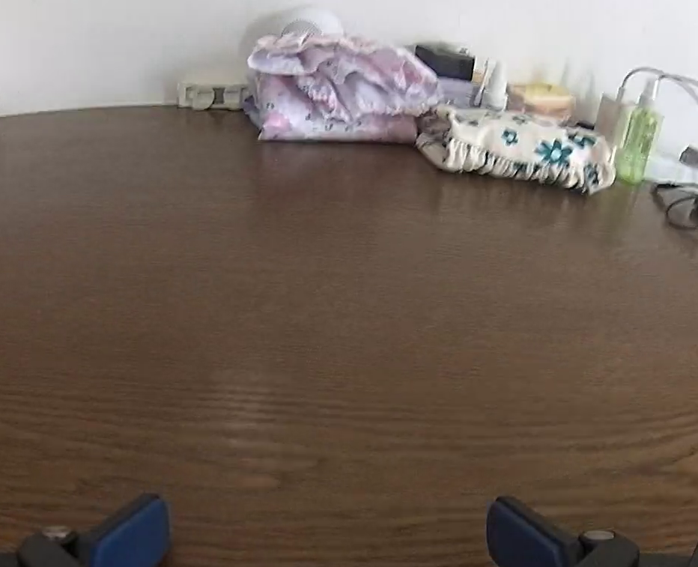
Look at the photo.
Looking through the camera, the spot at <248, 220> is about 35.4 cm away.
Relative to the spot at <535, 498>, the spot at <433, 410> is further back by 3.6 cm.
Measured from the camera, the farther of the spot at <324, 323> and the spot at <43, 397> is the spot at <324, 323>.
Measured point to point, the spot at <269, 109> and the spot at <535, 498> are 43.0 cm apart.
